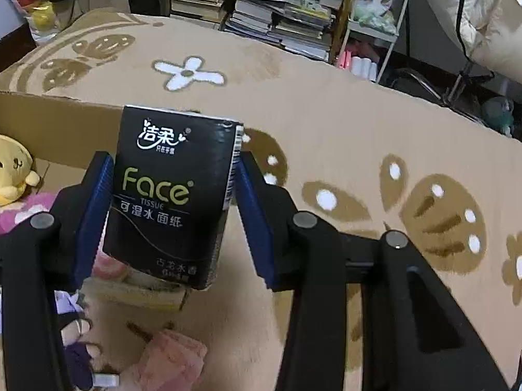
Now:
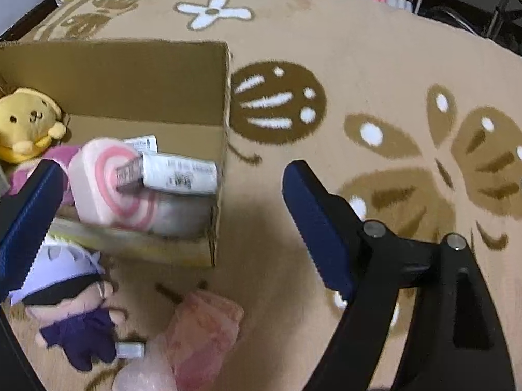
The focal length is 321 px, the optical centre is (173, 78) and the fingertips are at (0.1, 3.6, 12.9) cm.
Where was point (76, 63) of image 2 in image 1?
[62, 118]
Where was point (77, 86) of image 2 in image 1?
[60, 139]
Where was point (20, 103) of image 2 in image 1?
[3, 150]
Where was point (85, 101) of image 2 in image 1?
[64, 152]
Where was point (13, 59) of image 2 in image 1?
[1, 106]
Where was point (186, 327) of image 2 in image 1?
[157, 360]
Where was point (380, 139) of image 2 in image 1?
[334, 204]
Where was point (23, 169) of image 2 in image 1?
[6, 210]
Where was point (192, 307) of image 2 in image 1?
[162, 344]
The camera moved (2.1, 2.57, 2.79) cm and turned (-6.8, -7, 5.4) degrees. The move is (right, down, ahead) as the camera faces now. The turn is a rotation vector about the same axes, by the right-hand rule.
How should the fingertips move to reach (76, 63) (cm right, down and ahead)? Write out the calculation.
In image 1: (62, 118)
Lens distortion: small
Without the rotation = (62, 118) rotated by (6.8, 7, -5.4) degrees = (107, 87)
Disparity in x = 107 − 76 = 31 px
Pixels from centre = 107 − 173 = -66 px
Depth = (focal length × move right − pixels from centre × move ahead) / disparity = (321 × 2.1 − (-66) × 2.79) / 31 = (674.1 − (-184.14)) / 31 = 858.24 / 31 = 27.7 cm
Right of the camera ≈ -8.7 cm
Down from the camera ≈ -1.3 cm
From the fingertips = (right, down, depth) − fingertips = (-8.7, -1.3, 27.7) − (0.1, 3.6, 12.9) = (-8.8, -4.9, 14.8) cm
Between the fingers? no
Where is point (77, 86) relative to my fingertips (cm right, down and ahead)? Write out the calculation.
In image 1: (60, 139)
Lens distortion: too large to triangulate
Depth ≈ 30.2 cm
Right of the camera ≈ -9.3 cm
Down from the camera ≈ 0.8 cm
From the fingertips = (right, down, depth) − fingertips = (-9.3, 0.8, 30.2) − (0.1, 3.6, 12.9) = (-9.4, -2.8, 17.3) cm
Between the fingers? no
